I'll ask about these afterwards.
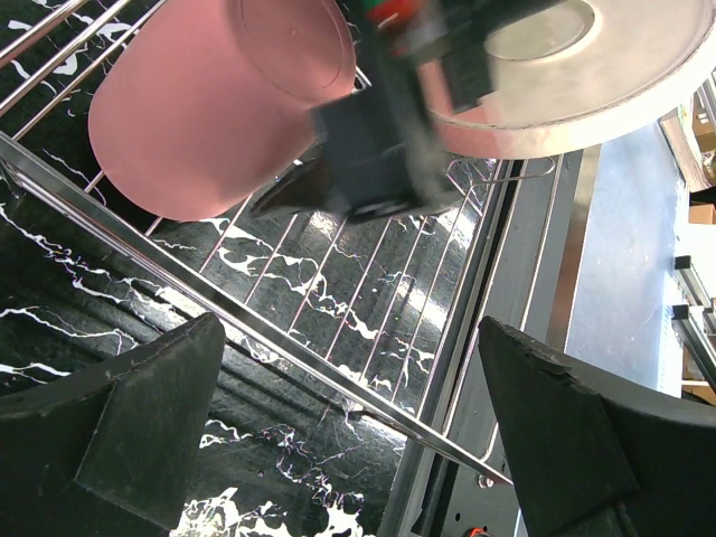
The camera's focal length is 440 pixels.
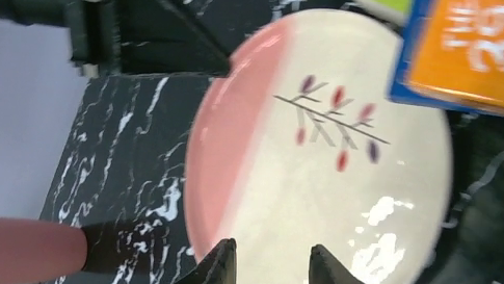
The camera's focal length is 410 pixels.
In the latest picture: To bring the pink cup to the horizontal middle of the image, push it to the right.
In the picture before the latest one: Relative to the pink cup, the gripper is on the right.
